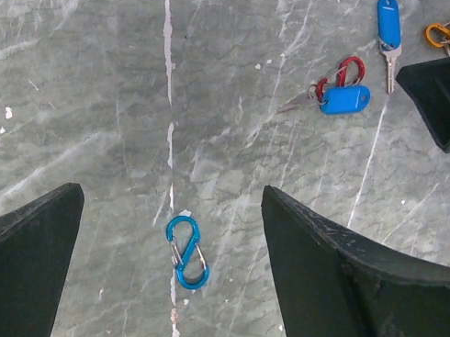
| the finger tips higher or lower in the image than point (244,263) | higher |
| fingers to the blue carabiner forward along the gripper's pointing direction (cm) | 2 |
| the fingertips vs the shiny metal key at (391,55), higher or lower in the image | lower |
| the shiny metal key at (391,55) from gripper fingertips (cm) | 26 |
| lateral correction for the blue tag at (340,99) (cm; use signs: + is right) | 12 |
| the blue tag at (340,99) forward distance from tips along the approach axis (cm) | 13 |
